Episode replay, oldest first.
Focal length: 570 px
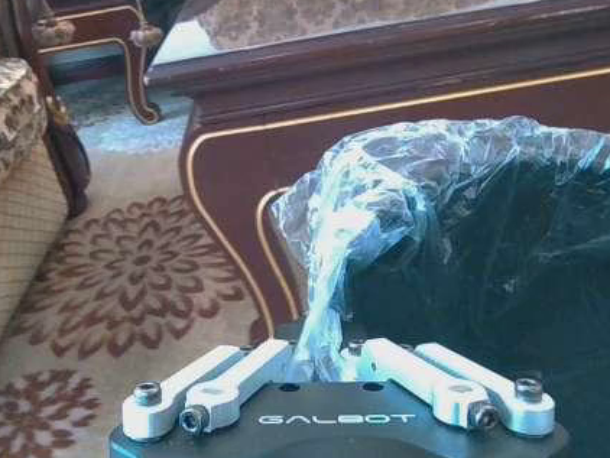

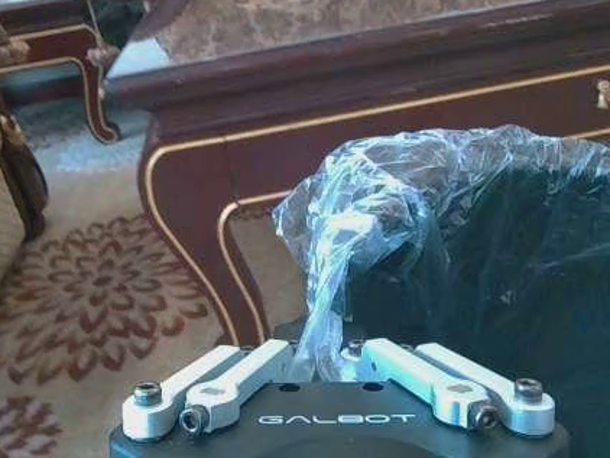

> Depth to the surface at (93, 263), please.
48.7 inches
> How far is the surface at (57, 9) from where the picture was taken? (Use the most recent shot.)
64.3 inches
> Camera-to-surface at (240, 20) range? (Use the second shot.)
32.2 inches
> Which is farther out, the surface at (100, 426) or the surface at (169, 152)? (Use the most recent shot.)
the surface at (100, 426)
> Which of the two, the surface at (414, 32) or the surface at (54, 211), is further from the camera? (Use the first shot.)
the surface at (54, 211)
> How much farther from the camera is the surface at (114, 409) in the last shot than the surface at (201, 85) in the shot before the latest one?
9.1 inches
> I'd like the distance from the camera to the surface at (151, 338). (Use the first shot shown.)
39.1 inches
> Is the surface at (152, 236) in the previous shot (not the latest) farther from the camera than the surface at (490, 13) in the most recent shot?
yes
